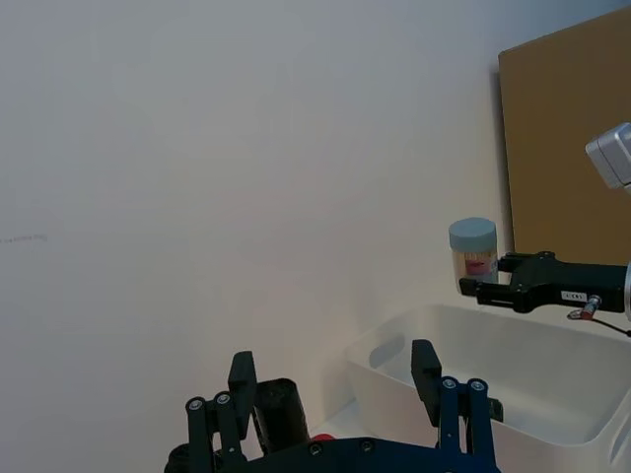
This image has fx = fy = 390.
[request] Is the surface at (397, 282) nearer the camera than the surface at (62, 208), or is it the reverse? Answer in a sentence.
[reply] Comparing the surface at (397, 282) with the surface at (62, 208), the nearer to the camera is the surface at (62, 208).
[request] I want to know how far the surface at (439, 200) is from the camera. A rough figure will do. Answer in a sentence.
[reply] The camera is separated from the surface at (439, 200) by 714 mm.
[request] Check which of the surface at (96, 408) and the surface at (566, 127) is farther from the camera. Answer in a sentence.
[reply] Checking the surface at (96, 408) against the surface at (566, 127), the farther from the camera turns out to be the surface at (566, 127).
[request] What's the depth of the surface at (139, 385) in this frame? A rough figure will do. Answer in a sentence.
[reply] In this image, the depth of the surface at (139, 385) is roughly 410 mm.
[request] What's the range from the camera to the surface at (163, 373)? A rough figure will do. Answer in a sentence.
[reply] In camera coordinates, the surface at (163, 373) has a depth of 425 mm.
